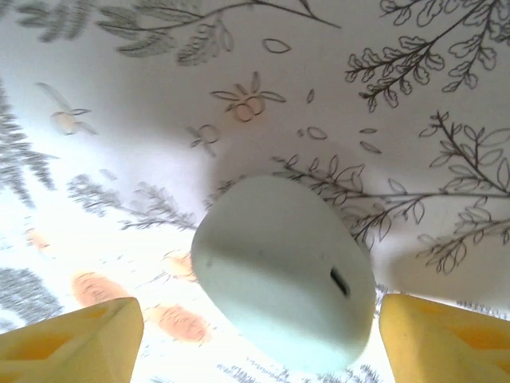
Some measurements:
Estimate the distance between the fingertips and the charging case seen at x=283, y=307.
0.02 m
